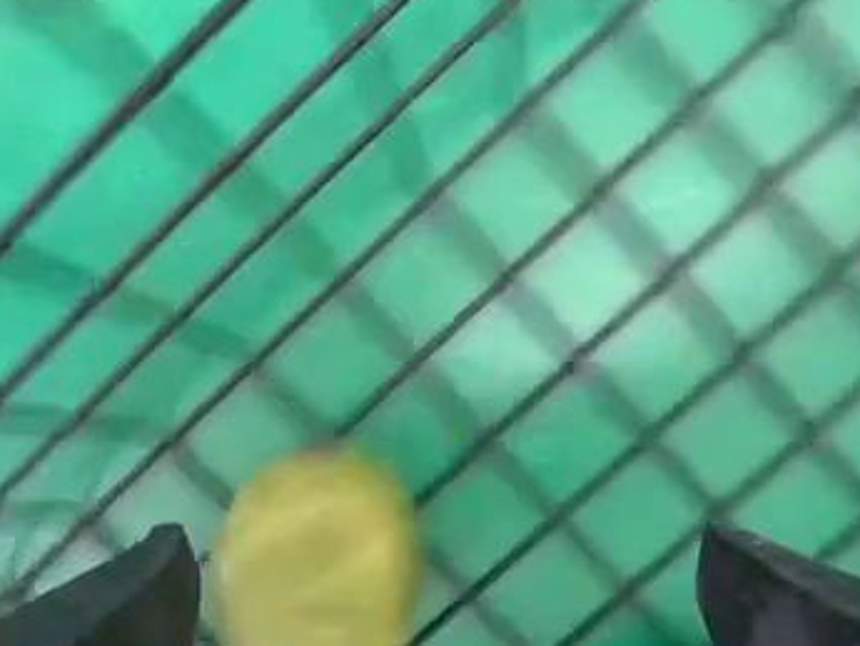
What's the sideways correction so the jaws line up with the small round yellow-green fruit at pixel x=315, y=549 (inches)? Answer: 0.9 inches to the left
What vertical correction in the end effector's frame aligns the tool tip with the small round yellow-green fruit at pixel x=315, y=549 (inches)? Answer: 0.9 inches down
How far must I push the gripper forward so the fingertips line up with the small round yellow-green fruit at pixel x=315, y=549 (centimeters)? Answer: ~4.3 centimeters
